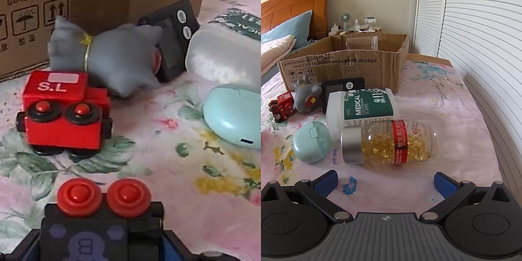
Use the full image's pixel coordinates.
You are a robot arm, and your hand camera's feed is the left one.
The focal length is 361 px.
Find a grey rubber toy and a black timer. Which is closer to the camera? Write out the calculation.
Grey rubber toy: pixel (107, 54), depth ≈ 21.9 cm
Black timer: pixel (172, 35), depth ≈ 26.3 cm
Compare the depths: 21.9 < 26.3
Answer: grey rubber toy
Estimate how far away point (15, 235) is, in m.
0.17
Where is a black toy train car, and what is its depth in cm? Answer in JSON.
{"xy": [94, 244], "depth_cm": 13.1}
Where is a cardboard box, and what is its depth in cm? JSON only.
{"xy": [30, 21], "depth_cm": 23.0}
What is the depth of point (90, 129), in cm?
19.1
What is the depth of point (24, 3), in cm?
21.9
